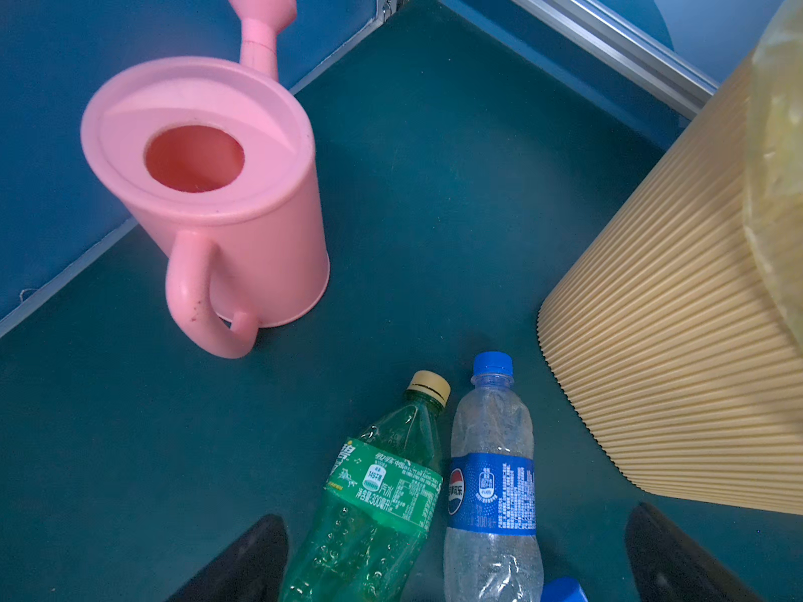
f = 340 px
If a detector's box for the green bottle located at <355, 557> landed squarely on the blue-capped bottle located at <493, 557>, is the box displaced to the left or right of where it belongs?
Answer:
right
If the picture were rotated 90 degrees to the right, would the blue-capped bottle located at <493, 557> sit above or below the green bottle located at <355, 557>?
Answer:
below
